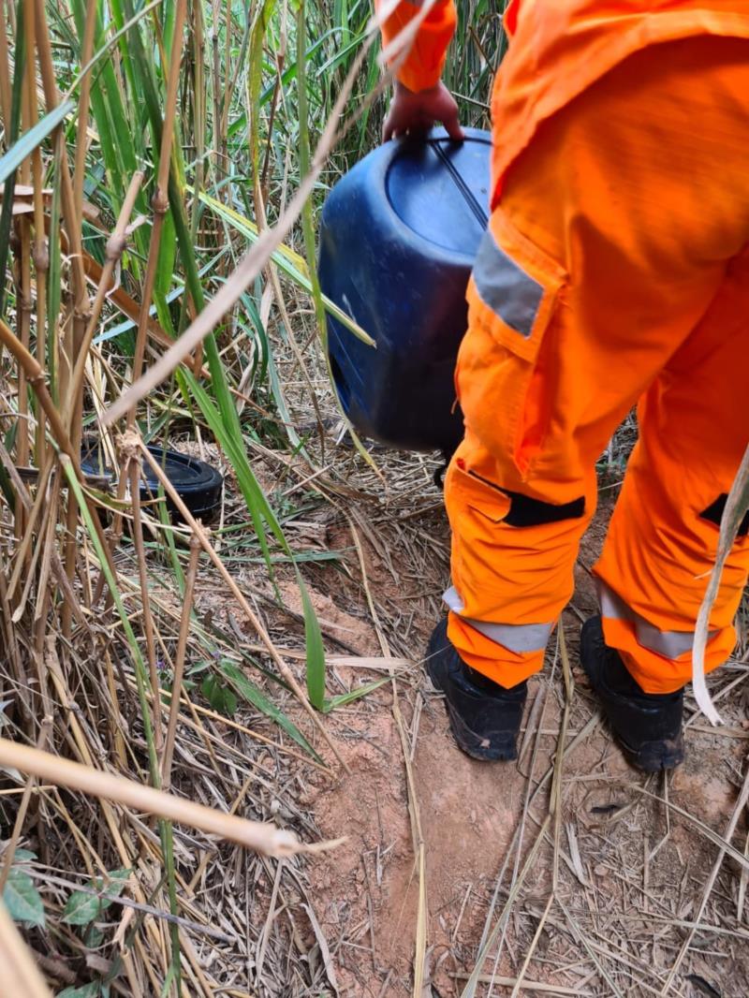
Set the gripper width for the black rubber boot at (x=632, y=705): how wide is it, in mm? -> 113 millimeters
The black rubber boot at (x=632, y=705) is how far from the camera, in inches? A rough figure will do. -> 58 inches
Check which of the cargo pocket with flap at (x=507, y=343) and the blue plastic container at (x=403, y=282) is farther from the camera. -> the blue plastic container
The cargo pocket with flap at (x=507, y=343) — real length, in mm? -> 261 millimeters
